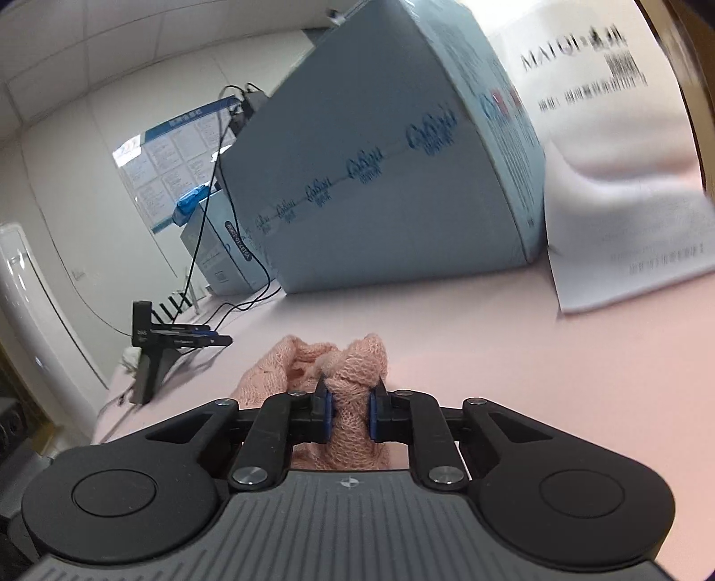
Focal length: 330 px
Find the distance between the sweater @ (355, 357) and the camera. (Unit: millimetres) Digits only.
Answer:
135
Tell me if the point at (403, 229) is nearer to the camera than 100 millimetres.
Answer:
nope
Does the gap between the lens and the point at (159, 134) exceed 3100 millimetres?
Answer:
nope
